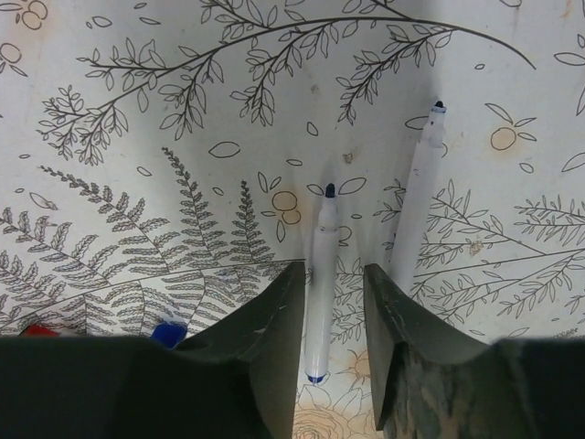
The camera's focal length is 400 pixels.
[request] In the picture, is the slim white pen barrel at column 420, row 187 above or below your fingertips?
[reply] In the picture, the slim white pen barrel at column 420, row 187 is above the fingertips.
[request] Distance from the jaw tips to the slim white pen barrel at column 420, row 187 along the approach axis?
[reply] 1.9 cm from the fingertips.
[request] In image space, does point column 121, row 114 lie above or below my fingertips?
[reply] Point column 121, row 114 appears above the fingertips in the photo.
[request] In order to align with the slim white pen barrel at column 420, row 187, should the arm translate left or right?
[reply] right
